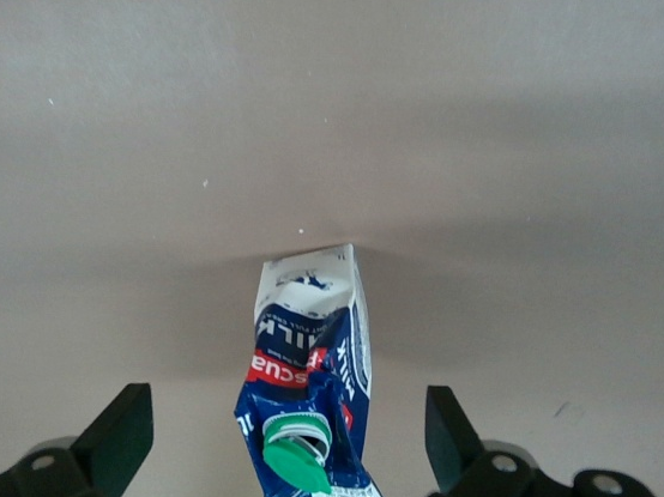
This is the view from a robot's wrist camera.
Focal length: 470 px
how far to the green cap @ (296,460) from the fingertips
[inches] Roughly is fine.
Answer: ~2 inches
